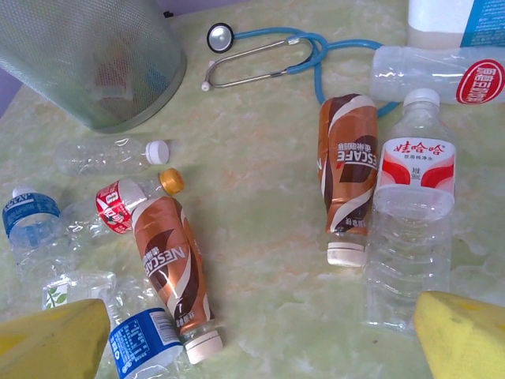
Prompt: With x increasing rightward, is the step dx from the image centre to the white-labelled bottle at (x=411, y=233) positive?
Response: yes

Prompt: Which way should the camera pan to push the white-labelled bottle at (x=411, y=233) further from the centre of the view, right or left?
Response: left

